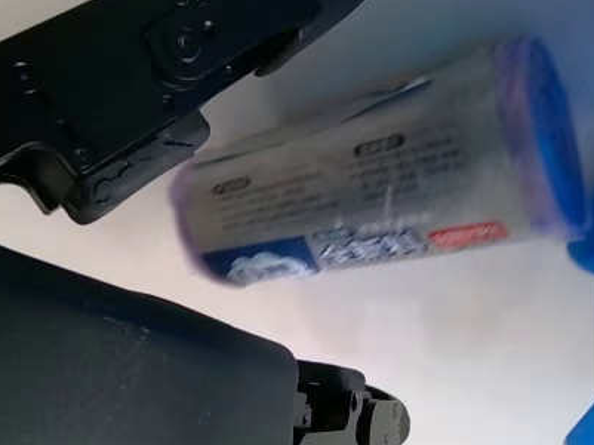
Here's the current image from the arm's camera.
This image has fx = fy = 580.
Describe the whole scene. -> A wrist or gripper camera looks down at a pale surface, with black gripper parts reaching in from the left. A greyish wrapped cylinder with printed text, a blue end and blue and red patches lies on its side. Bits of other blue things show at the right edge.
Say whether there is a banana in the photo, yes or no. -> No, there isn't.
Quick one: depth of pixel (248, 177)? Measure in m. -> 0.169 metres or so.
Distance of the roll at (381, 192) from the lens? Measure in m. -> Around 0.146 metres.
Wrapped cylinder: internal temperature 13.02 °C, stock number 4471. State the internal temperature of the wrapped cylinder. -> 13.02 °C
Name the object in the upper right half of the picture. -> A plastic-wrapped roll with printed labelling
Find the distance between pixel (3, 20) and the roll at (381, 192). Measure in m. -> 0.146 metres or so.
